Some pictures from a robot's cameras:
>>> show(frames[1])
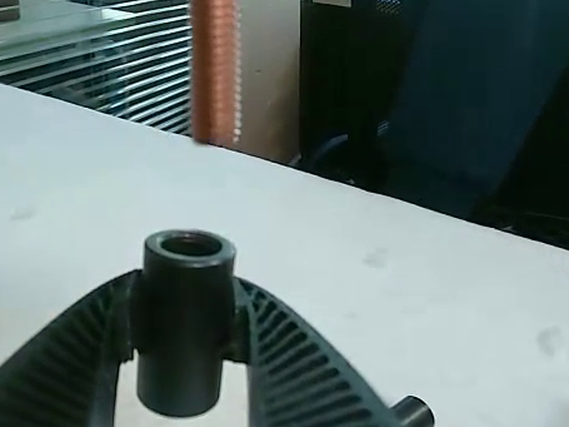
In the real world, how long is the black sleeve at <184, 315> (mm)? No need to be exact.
~44 mm.
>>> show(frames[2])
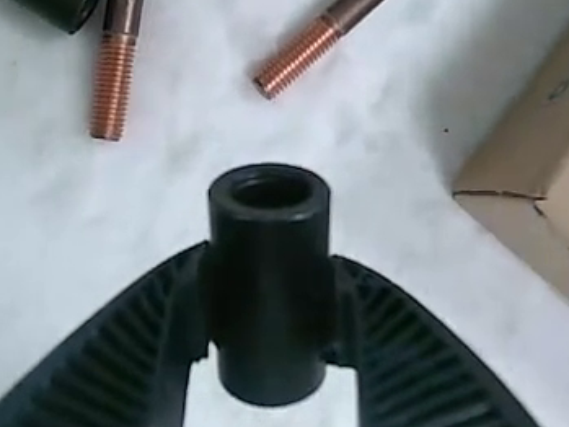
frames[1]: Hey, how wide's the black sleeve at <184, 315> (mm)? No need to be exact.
~25 mm.
